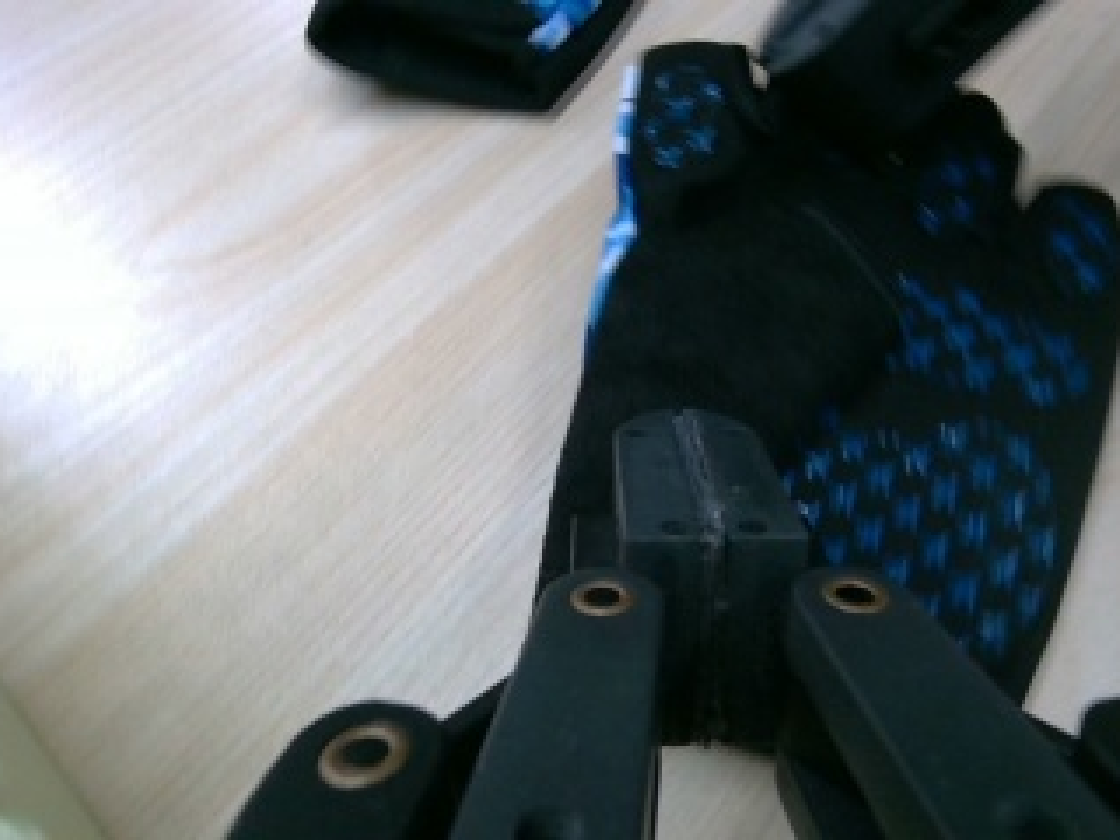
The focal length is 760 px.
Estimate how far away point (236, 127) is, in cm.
20.4
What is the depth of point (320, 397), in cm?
15.5
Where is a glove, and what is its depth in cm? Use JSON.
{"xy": [463, 50], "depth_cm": 19.4}
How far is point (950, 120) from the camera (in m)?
0.134
